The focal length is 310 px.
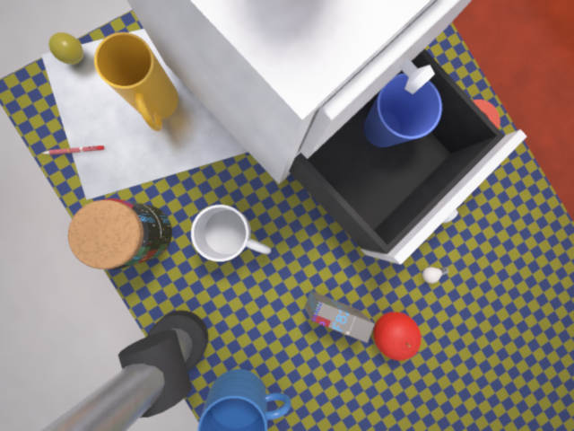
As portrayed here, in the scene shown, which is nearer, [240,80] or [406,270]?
[240,80]

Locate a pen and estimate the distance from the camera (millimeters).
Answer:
(75, 150), 473 millimeters

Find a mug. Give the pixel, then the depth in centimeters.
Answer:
(129, 68), 44.6 centimeters

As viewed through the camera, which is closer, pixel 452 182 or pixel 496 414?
pixel 452 182

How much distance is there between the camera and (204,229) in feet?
1.580

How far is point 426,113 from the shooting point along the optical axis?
1.426 feet

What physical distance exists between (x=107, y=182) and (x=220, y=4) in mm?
380

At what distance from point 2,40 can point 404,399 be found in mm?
1972

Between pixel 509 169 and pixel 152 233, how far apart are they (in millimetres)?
588

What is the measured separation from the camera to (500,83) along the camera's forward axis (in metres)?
0.621

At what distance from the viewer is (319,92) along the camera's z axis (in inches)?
7.91

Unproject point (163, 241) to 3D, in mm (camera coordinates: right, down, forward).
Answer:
(-179, 37, 444)

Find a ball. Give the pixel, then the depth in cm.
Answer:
(65, 48), 44.7 cm

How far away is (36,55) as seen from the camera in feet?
4.418

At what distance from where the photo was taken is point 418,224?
0.390m

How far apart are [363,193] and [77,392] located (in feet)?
4.997

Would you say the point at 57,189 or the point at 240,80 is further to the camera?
the point at 57,189

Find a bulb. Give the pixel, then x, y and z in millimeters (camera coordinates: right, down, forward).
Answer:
(433, 274), at (235, 94, 491)

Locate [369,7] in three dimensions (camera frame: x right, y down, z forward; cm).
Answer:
(5.5, -13.9, 20.6)

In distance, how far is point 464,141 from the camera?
462 millimetres

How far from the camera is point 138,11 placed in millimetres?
349
